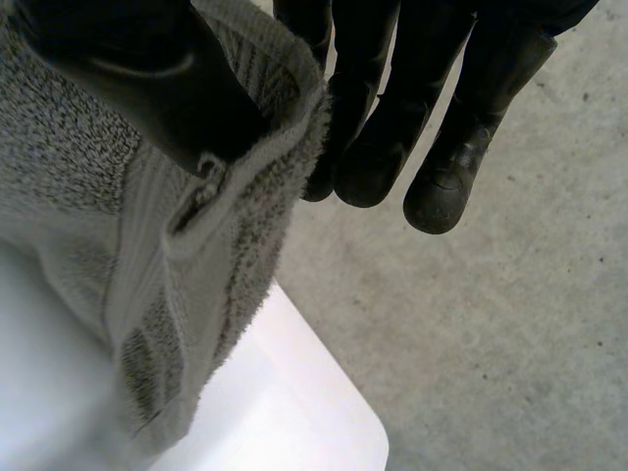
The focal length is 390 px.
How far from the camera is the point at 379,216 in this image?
0.693 meters

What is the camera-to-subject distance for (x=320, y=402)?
24.28 inches

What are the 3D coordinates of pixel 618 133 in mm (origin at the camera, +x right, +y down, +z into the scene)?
(450, -144, 558)

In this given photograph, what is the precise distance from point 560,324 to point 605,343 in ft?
0.219

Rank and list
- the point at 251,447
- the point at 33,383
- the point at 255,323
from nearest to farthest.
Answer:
the point at 33,383
the point at 251,447
the point at 255,323

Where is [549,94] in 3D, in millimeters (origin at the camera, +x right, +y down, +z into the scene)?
(364, -209, 583)

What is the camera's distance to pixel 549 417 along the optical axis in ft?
2.075

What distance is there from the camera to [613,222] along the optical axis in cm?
57.3

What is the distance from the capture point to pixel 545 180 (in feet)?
1.960

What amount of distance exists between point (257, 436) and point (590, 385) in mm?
526

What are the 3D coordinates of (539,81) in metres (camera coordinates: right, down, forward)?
(0.350, -0.230, 0.586)

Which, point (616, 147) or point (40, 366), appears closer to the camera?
point (40, 366)

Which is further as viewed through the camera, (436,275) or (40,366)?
(436,275)

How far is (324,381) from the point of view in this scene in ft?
2.194

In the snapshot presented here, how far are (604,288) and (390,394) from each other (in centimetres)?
39.6

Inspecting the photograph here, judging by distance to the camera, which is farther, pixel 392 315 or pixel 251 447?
pixel 392 315

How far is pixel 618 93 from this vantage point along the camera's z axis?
554 millimetres

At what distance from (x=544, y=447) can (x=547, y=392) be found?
9.7 cm

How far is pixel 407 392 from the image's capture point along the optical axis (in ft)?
2.329

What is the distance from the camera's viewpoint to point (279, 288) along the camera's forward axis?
0.759m

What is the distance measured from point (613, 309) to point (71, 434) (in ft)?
2.352

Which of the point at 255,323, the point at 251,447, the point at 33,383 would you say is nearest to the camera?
the point at 33,383

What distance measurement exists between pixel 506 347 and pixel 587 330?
0.395 ft
